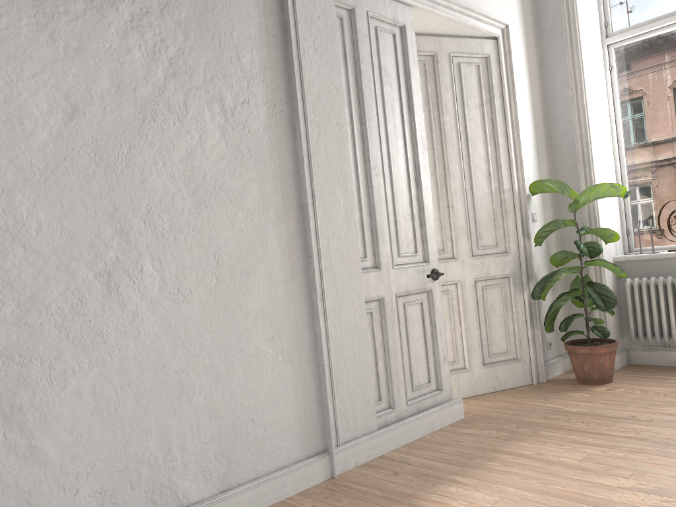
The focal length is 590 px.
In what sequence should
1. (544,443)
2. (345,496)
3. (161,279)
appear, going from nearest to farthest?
(161,279) → (345,496) → (544,443)

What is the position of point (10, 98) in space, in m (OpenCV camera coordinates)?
(-1.22, -0.60, 2.18)

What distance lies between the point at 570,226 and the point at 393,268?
182 cm

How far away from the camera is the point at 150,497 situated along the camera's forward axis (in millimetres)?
2432

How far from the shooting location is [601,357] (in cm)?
444

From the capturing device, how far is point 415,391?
12.3 feet

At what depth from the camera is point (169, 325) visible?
2.55 metres

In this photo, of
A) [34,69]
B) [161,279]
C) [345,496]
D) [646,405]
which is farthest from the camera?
[646,405]

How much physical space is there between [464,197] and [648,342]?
6.88ft

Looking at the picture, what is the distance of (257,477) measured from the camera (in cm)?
281

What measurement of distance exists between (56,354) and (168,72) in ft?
4.29

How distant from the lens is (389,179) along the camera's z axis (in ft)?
12.2

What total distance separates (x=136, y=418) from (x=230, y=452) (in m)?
0.50

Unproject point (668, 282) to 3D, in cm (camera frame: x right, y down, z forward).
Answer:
(265, 19, 469)

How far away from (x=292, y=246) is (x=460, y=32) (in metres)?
2.57

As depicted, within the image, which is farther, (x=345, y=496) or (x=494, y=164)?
(x=494, y=164)

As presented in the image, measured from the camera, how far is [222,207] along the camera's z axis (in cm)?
279

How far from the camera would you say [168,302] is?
2556mm

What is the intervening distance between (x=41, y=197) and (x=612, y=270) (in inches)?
159

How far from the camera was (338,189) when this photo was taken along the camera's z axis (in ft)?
11.0

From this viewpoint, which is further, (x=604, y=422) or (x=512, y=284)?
(x=512, y=284)

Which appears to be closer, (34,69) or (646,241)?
(34,69)

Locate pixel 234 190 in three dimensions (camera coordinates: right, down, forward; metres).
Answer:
(-0.50, -0.33, 2.84)
